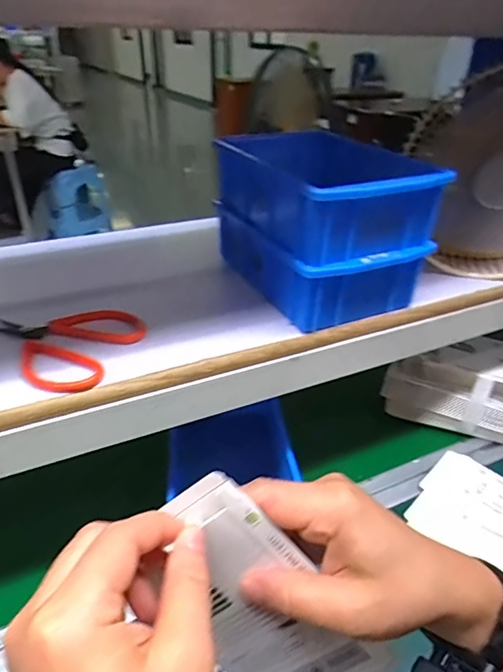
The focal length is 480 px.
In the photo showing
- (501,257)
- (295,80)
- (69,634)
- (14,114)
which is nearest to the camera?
(69,634)

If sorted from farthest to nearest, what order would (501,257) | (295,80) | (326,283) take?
(295,80) → (501,257) → (326,283)

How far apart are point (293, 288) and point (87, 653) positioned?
0.285 m

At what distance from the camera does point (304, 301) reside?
0.386 metres

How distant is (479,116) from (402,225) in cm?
27.9

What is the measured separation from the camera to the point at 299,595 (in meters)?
0.234

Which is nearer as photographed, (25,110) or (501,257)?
(501,257)

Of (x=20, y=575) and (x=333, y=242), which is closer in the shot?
(x=333, y=242)

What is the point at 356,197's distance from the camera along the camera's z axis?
0.334 meters

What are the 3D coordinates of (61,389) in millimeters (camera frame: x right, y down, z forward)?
(-132, 37, 331)

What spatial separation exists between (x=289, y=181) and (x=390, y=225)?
86mm

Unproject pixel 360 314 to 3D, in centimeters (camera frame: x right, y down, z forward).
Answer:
(9.6, -1.9, 42.1)

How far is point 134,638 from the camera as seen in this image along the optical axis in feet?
0.591

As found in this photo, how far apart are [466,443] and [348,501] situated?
17.66 inches

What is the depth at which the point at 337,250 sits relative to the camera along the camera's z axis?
36.2 centimetres

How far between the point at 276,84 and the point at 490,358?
0.767 metres

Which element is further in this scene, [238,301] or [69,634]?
[238,301]

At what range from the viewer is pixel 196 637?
18.3cm

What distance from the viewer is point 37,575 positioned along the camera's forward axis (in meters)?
0.848

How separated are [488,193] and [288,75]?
0.727 meters

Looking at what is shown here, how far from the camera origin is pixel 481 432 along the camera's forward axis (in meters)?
0.605

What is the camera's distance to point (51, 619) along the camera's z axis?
0.169 meters

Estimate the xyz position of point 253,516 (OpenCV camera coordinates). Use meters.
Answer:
(0.001, 0.091, 0.239)
